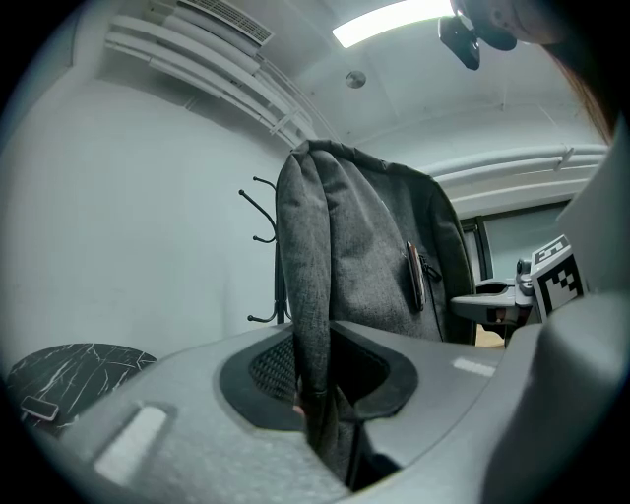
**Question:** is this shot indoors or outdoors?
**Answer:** It's indoors, in a room with pale walls and pipes running near the ceiling.

**Question:** From the camera, how far is the coat rack at pixel (x=281, y=285)? Tell me briefly.
**Answer:** Around 0.54 m.

**Question:** What's the range from the camera to the point at (x=205, y=242)? Tell me briefly.
**Answer:** I'd estimate 0.94 m.

**Question:** which of the point at (x=314, y=125) and the point at (x=366, y=131) does the camera see from farther away
Tell me briefly.
**Answer:** The point at (x=366, y=131) sits farther back.

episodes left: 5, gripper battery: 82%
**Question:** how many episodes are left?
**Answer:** There are 5 episodes left.

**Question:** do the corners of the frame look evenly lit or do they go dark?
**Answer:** The corners go dark, with a black rounded vignette around the view.

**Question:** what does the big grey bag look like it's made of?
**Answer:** It looks like a woven grey fabric.

